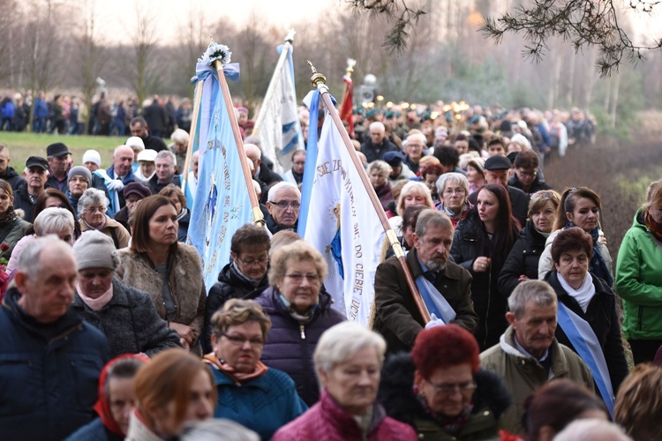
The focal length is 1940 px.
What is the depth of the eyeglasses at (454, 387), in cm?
891.9
